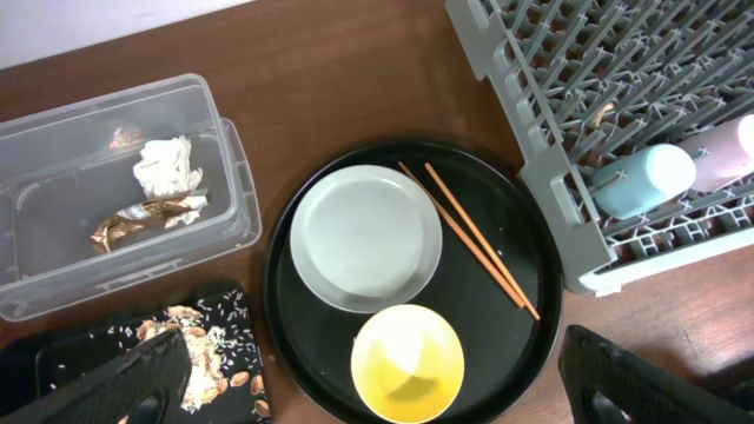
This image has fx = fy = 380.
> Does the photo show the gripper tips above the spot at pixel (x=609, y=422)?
yes
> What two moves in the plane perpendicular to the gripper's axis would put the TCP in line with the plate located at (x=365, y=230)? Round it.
2 cm to the left, 16 cm down
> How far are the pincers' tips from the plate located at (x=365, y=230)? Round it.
40 cm
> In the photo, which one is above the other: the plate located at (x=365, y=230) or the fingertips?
the plate located at (x=365, y=230)
